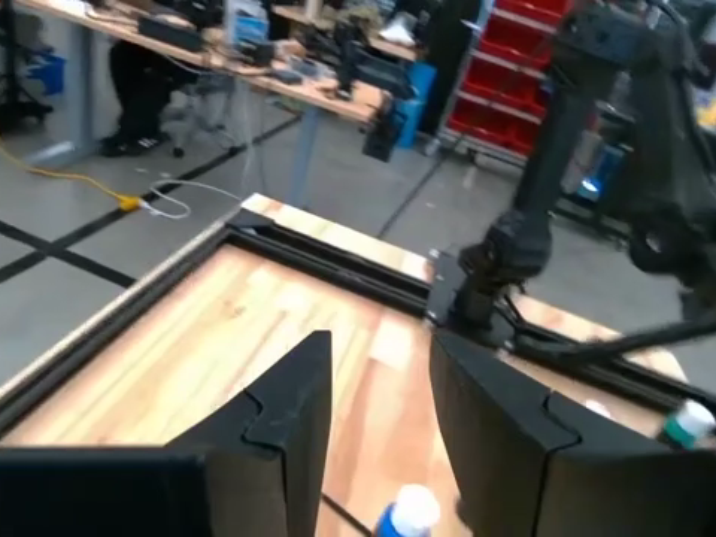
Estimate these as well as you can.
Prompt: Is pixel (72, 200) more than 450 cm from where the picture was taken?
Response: nope

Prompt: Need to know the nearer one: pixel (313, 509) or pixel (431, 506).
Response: pixel (313, 509)

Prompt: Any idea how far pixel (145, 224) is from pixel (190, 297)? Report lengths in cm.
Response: 180.0

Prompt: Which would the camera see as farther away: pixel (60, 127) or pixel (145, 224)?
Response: pixel (60, 127)

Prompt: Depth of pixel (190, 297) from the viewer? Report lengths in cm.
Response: 57.3

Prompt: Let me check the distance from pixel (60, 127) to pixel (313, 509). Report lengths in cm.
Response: 323.3

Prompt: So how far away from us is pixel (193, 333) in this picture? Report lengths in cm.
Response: 52.7

